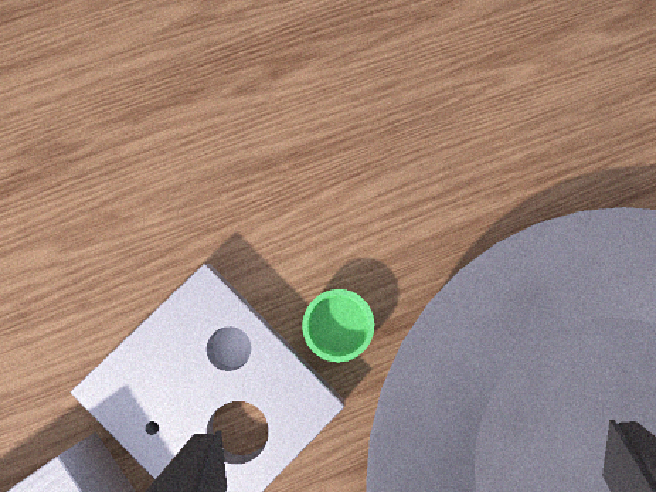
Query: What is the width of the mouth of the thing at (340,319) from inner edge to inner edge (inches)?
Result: 1.0 inches.
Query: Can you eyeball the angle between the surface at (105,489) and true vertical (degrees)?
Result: 0°.
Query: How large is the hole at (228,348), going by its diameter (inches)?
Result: 0.7 inches.
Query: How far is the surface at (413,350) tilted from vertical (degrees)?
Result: 71°.
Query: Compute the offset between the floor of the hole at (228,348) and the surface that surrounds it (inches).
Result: 0.5 inches.
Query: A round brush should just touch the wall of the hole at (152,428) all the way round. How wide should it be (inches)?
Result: 0.2 inches.
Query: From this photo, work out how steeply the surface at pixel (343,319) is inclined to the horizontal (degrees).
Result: 0°.
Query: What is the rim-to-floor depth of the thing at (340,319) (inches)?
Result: 0.4 inches.
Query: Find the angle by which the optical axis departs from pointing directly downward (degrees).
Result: 3°.
